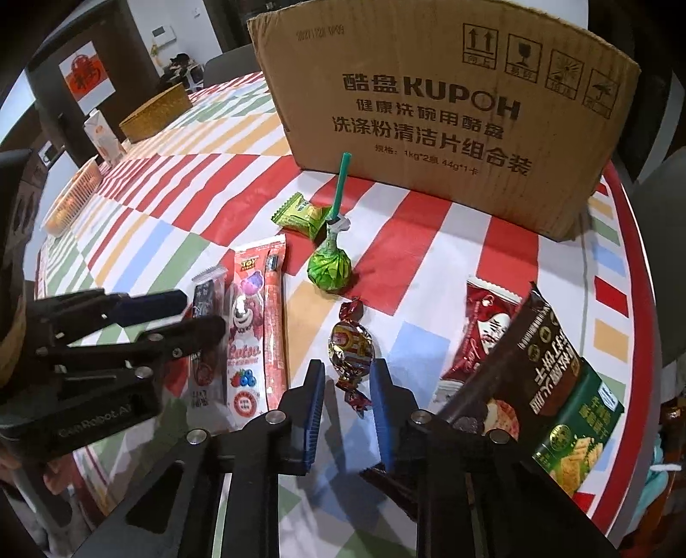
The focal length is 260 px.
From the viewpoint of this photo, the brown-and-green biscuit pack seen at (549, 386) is 9.2 cm away.
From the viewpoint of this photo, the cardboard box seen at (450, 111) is 11.2 cm away.
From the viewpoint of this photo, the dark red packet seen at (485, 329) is 11.3 cm away.
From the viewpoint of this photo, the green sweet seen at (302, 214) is 17.1 cm away.
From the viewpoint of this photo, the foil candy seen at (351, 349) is 12.3 cm away.
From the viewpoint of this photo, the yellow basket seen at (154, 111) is 41.9 cm away.
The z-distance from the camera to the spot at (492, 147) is 11.8 cm.
